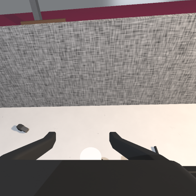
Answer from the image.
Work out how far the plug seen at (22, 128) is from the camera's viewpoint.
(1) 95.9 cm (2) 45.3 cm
2

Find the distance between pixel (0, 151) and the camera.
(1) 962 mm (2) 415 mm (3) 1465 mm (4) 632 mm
2

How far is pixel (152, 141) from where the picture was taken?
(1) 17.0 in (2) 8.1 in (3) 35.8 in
1

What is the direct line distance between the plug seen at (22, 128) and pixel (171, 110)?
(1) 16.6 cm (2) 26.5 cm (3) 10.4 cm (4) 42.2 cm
4

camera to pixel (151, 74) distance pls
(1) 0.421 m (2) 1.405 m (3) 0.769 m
3

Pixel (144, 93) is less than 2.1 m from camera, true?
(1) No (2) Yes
2

